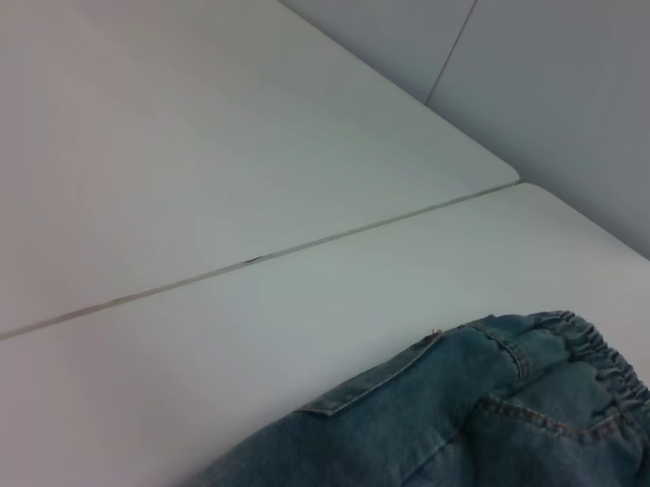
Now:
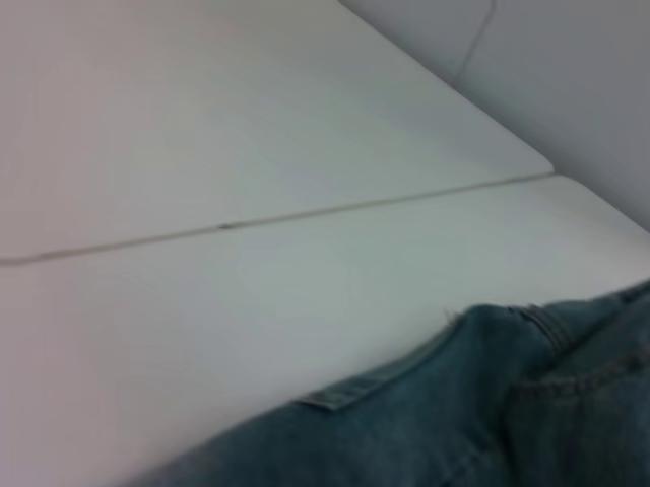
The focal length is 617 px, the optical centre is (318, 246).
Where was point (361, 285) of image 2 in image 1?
[366, 300]
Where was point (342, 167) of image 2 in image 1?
[339, 194]
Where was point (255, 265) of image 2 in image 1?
[280, 290]
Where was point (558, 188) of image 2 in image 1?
[524, 195]
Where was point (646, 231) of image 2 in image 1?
[602, 229]
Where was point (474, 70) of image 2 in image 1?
[445, 89]
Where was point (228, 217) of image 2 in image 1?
[252, 250]
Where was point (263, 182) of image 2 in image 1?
[276, 214]
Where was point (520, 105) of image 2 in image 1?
[487, 120]
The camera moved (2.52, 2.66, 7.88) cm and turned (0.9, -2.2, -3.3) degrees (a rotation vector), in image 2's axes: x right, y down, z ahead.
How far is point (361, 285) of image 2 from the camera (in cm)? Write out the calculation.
In image 1: (366, 300)
Lens distortion: small
With the camera's turn undone = (366, 300) rotated by (-0.9, 2.2, 3.3) degrees = (387, 313)
Shift in y = 313 − 285 = 28 px
Pixels from centre = 313 − 246 = 67 px
Depth = (focal length × move down − pixels from centre × move ahead) / shift = (617 × 2.66 − 67 × 7.88) / 28 = (1641.22 − 527.96) / 28 = 1113.26 / 28 = 39.8 cm
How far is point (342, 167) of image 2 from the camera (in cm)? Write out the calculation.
In image 1: (339, 194)
Lens distortion: small
With the camera's turn undone = (339, 194) rotated by (-0.9, 2.2, 3.3) degrees = (365, 206)
Shift in y = 206 − 167 = 39 px
Pixels from centre = 206 − 246 = -40 px
Depth = (focal length × move down − pixels from centre × move ahead) / shift = (617 × 2.66 − (-40) × 7.88) / 39 = (1641.22 − (-315.2)) / 39 = 1956.42 / 39 = 50.2 cm
